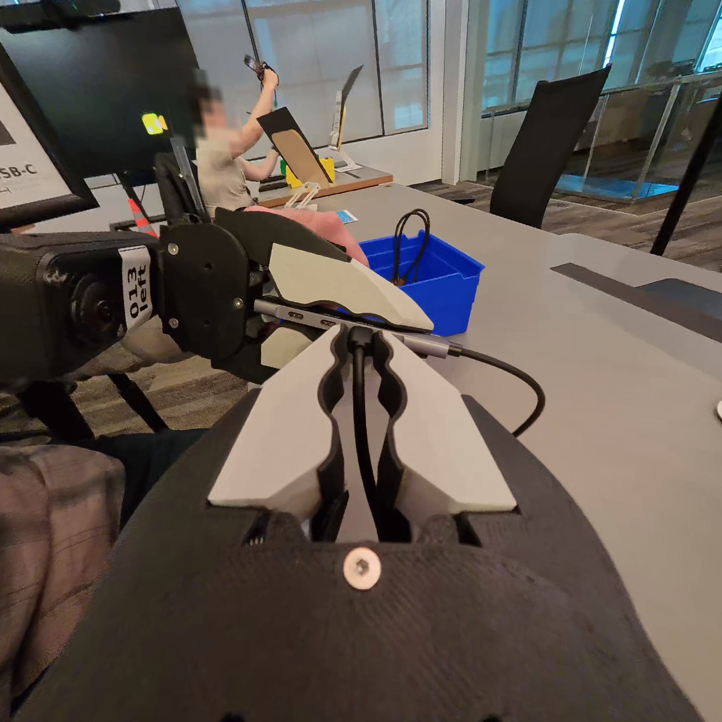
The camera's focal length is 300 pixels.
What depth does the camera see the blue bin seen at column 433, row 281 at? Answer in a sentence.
The distance from the camera to the blue bin seen at column 433, row 281 is 1.2 feet.
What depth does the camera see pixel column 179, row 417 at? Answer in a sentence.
The distance from the camera to pixel column 179, row 417 is 4.6 feet.
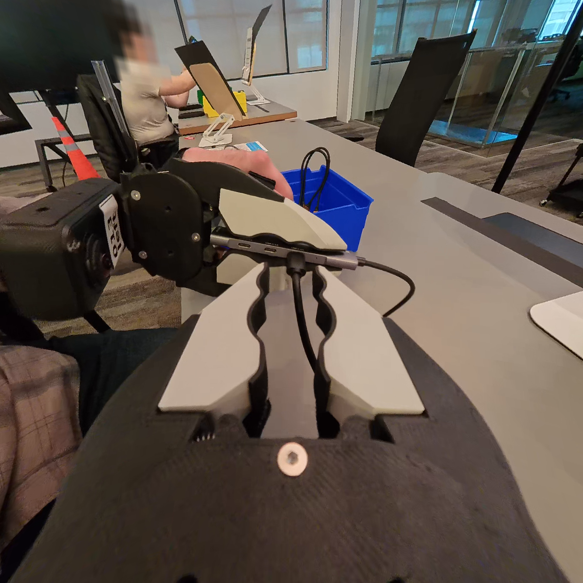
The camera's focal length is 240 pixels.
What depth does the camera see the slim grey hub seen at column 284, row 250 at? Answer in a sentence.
The distance from the camera to the slim grey hub seen at column 284, row 250 is 0.6 feet.
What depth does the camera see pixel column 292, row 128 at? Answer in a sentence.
The distance from the camera to pixel column 292, row 128 is 4.5 feet.
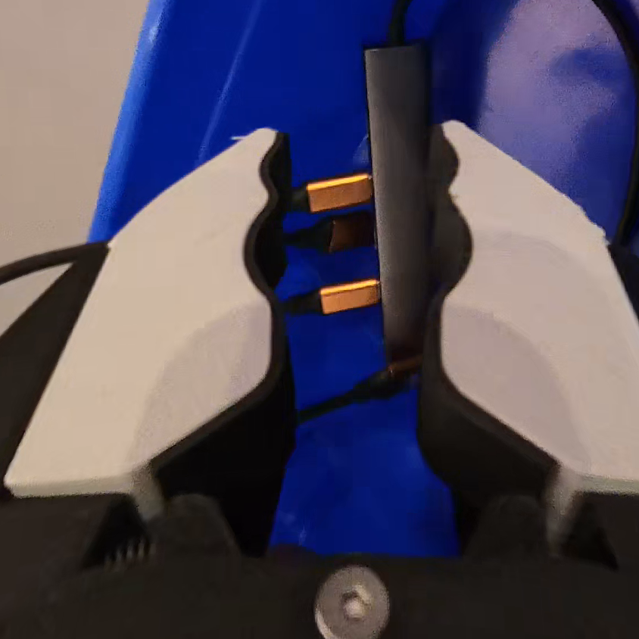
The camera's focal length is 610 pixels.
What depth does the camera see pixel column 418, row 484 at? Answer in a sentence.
The distance from the camera to pixel column 418, row 484 is 0.8 feet.
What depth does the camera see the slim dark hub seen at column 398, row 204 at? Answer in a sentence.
The distance from the camera to the slim dark hub seen at column 398, row 204 is 0.6 feet.
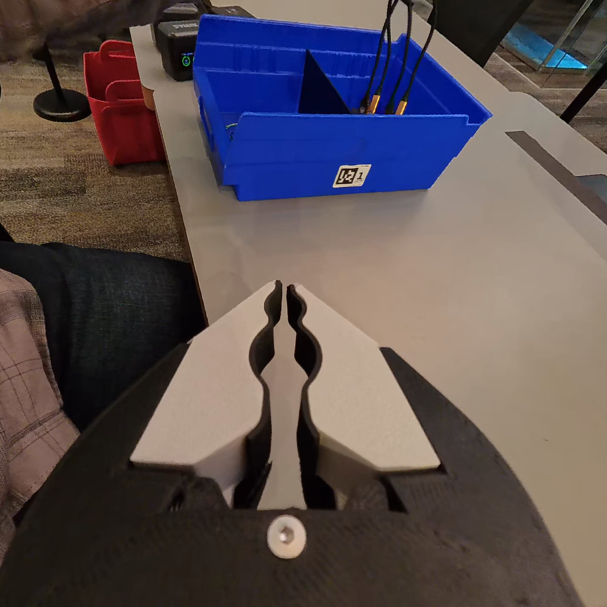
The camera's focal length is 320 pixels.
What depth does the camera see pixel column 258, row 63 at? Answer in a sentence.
The distance from the camera to pixel column 258, row 63 is 1.4 feet.
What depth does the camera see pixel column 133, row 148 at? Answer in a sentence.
The distance from the camera to pixel column 133, row 148 is 4.3 feet.
